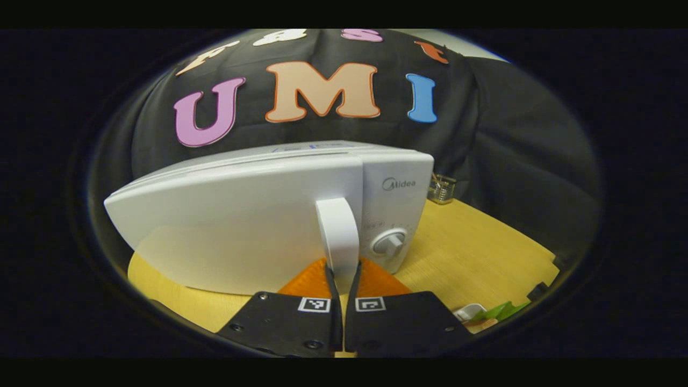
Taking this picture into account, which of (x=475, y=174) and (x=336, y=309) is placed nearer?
(x=336, y=309)

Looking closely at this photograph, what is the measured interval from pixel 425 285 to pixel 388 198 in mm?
193

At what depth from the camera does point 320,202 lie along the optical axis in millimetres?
119

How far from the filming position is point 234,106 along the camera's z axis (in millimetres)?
362

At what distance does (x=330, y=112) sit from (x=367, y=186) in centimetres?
43.9

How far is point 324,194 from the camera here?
0.393 feet

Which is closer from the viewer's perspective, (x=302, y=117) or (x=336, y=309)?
(x=336, y=309)

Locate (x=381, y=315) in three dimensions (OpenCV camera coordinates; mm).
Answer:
(18, 63, 61)

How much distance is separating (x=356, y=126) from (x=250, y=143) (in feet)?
1.10

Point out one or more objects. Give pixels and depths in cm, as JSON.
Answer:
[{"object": "white microwave", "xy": [236, 214], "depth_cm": 11.0}, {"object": "vertical door handle", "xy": [337, 231], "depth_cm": 10.7}, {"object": "jar", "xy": [440, 189], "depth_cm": 47.8}, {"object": "dial", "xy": [387, 243], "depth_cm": 16.8}]

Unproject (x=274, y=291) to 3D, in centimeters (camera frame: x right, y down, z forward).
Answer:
(-8.2, 12.6, 16.2)

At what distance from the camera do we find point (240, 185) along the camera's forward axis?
0.333 ft

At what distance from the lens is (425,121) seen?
0.54 meters

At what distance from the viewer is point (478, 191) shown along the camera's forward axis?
0.69 m

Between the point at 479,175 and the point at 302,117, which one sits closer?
the point at 302,117

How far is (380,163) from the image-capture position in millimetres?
126

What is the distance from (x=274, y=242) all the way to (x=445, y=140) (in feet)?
2.32

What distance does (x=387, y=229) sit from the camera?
16.1 cm
